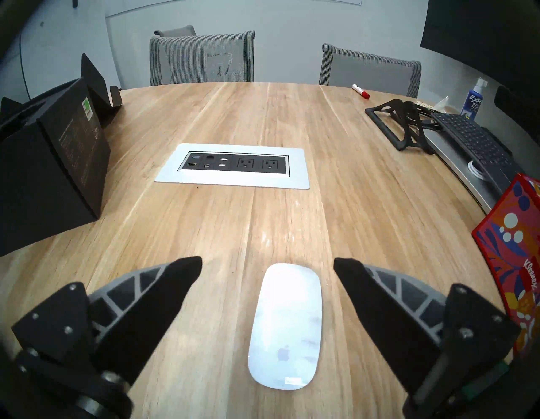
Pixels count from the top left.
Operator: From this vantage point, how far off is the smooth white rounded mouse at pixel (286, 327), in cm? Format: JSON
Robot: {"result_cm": 16.2}
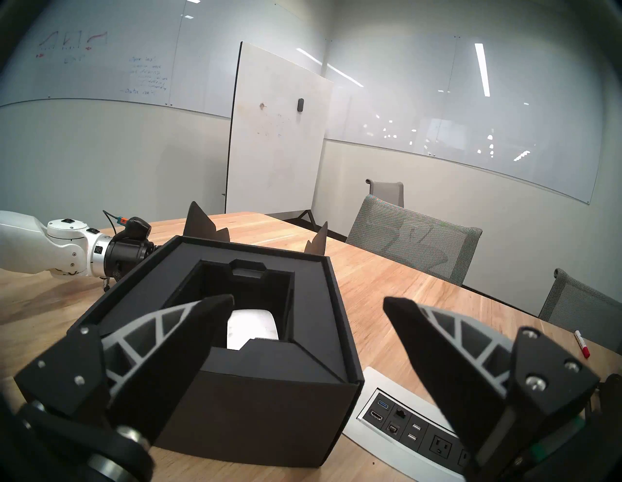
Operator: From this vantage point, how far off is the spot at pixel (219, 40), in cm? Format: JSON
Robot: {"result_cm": 172.2}
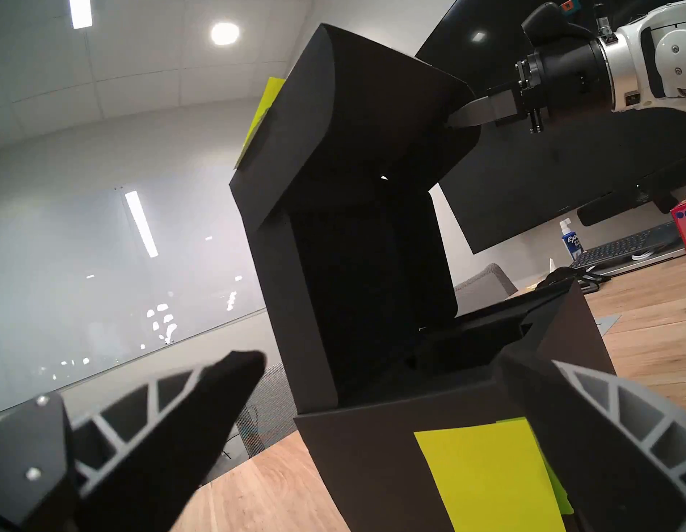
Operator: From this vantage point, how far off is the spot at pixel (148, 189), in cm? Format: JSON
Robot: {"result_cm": 260.2}
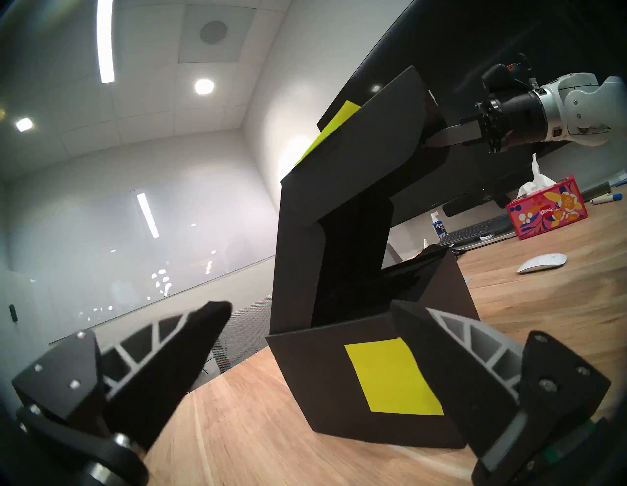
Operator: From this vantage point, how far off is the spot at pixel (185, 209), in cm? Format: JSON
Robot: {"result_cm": 253.4}
